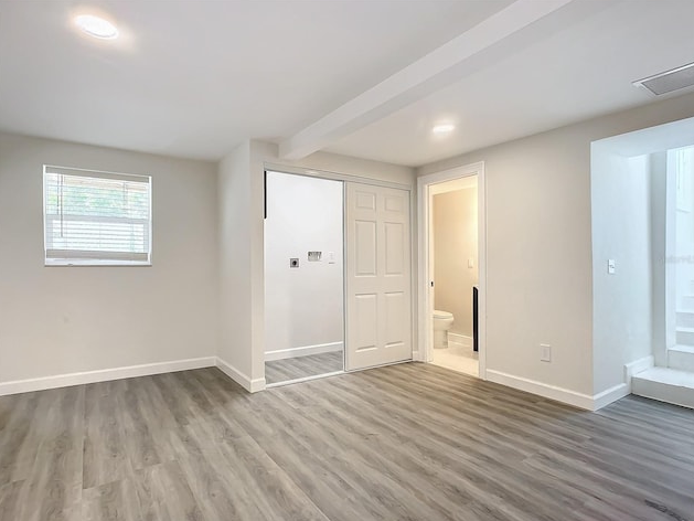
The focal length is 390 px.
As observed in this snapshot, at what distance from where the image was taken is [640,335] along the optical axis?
375 cm

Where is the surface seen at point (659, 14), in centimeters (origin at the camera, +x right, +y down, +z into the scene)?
(149, -117, 186)

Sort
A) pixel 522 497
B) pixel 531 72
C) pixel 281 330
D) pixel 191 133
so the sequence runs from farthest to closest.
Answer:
pixel 281 330, pixel 191 133, pixel 531 72, pixel 522 497

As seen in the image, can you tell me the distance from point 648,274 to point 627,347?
816 mm

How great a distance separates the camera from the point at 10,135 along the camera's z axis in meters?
3.59

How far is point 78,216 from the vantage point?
13.0ft

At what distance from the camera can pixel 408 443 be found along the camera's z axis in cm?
259

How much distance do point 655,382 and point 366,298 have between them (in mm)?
2749

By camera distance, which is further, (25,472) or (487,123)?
(487,123)

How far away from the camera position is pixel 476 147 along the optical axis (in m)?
3.96

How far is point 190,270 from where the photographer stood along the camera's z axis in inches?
177

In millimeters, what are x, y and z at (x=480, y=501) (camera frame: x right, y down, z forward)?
(665, 1200, 1951)

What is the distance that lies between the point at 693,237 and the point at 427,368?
2.94 metres

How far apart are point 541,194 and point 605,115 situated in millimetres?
764

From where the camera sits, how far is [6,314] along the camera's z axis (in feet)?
11.7

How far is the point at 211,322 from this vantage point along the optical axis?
4.62m

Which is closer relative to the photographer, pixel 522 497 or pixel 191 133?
pixel 522 497

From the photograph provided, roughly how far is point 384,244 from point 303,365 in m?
1.73

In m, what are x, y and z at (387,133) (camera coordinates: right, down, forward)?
(0.36, -1.14, 3.49)

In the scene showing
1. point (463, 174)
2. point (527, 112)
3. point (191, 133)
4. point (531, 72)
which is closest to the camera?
point (531, 72)

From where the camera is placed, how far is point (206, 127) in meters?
3.41

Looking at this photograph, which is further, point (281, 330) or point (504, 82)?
point (281, 330)

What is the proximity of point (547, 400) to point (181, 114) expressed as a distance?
385 cm
